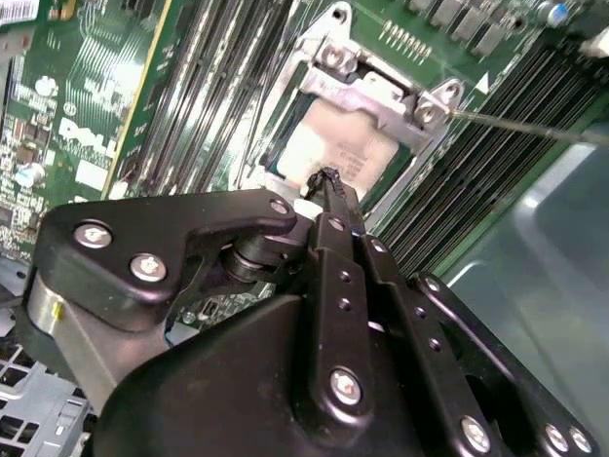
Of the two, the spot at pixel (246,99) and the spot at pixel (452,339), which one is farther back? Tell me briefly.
The spot at pixel (246,99) is deeper.
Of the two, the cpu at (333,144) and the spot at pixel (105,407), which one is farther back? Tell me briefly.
The cpu at (333,144) is deeper.
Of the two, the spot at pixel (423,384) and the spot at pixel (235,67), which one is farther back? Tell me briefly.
The spot at pixel (235,67) is deeper.
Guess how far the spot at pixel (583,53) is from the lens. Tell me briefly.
Its depth is about 14.4 cm.
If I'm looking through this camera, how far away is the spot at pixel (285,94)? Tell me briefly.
Its depth is about 16.2 cm.
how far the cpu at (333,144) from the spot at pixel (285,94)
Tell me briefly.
Close to 3.0 cm.
